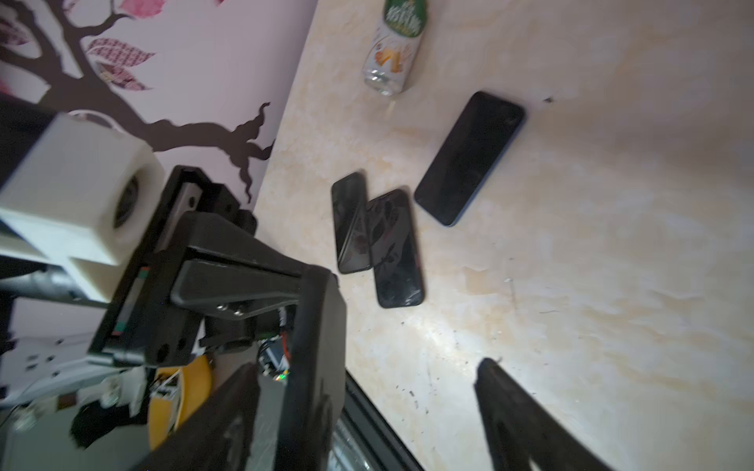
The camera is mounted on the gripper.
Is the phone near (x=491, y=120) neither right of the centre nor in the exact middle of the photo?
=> no
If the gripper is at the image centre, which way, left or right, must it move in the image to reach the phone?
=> right
